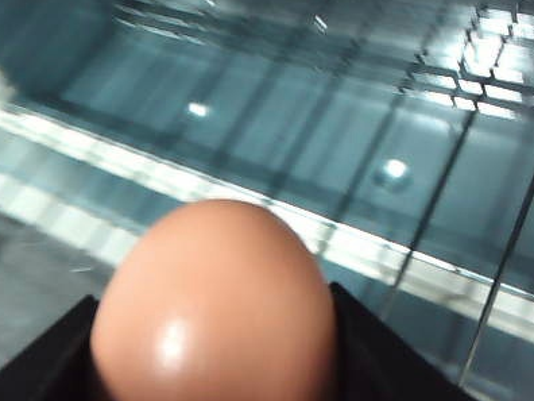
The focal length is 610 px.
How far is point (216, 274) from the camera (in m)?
0.09
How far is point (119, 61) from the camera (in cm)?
34.8
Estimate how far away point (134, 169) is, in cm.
26.5
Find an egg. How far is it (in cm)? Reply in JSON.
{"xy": [215, 332], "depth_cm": 8.6}
